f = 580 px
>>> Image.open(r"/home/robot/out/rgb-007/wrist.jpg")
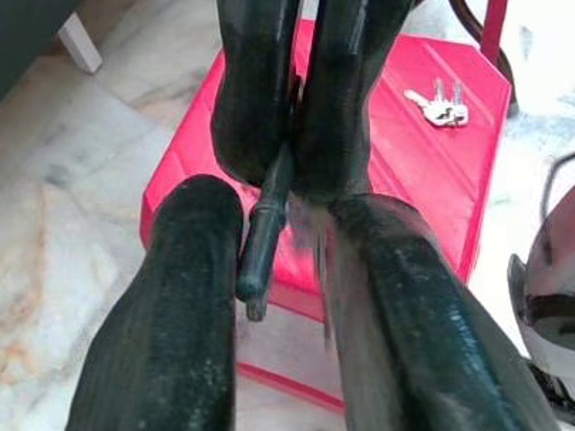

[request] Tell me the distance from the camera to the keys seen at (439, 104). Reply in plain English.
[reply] Along the camera's viewing axis, the keys seen at (439, 104) are 480 mm out.
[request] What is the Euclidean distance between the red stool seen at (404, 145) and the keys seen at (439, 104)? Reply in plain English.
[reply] The distance separating the red stool seen at (404, 145) and the keys seen at (439, 104) is roughly 50 mm.
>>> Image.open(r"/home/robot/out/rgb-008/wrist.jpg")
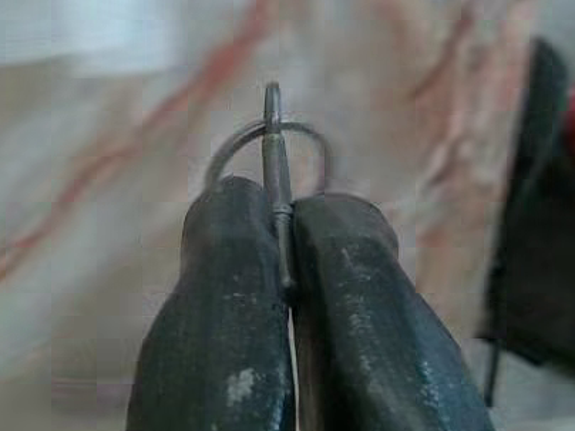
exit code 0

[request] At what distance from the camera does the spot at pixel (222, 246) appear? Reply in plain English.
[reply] The z-distance from the camera to the spot at pixel (222, 246) is 73 mm.
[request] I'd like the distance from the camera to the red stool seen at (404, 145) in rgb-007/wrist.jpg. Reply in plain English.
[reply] The camera's distance to the red stool seen at (404, 145) in rgb-007/wrist.jpg comes out to 465 mm.
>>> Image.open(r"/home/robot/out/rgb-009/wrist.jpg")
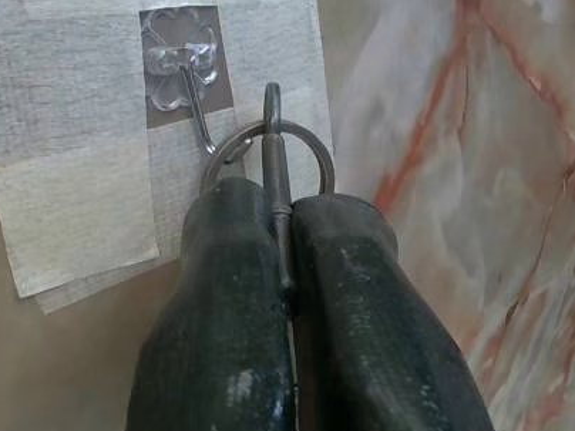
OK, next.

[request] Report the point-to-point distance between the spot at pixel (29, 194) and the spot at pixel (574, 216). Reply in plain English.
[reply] distance from the spot at pixel (29, 194) to the spot at pixel (574, 216) is roughly 302 mm
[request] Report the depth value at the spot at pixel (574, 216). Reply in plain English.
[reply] Looking through the camera, the spot at pixel (574, 216) is about 327 mm away.
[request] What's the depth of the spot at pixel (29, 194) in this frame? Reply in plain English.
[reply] The distance from the camera to the spot at pixel (29, 194) is 104 mm.
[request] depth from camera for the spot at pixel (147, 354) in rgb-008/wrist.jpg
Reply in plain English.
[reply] The spot at pixel (147, 354) in rgb-008/wrist.jpg appears at a camera distance of 64 mm.
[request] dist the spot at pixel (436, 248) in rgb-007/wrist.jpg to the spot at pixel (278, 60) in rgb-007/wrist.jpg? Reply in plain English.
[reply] The straight-line distance between the spot at pixel (436, 248) in rgb-007/wrist.jpg and the spot at pixel (278, 60) in rgb-007/wrist.jpg is 42 mm.
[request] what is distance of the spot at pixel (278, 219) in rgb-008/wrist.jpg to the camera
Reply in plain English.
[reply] From the lens, the spot at pixel (278, 219) in rgb-008/wrist.jpg is about 93 mm away.
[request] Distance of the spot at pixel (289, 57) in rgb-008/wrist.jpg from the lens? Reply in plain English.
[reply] The camera's distance to the spot at pixel (289, 57) in rgb-008/wrist.jpg comes out to 222 mm.
